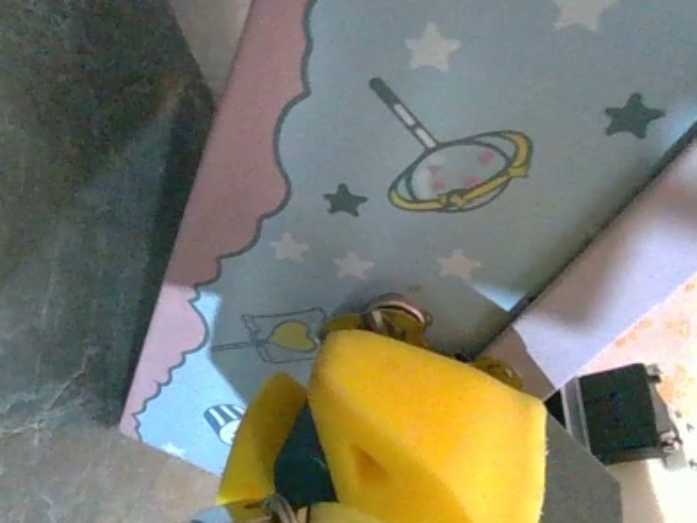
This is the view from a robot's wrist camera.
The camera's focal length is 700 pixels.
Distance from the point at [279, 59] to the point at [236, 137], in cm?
~1.5 centimetres
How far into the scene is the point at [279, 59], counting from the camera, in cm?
~9.6 centimetres
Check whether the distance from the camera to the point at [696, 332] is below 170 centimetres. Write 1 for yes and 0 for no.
1
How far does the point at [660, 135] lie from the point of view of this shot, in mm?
~90 millimetres
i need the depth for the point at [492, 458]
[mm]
~95 millimetres
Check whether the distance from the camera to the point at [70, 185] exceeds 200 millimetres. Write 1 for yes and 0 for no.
0
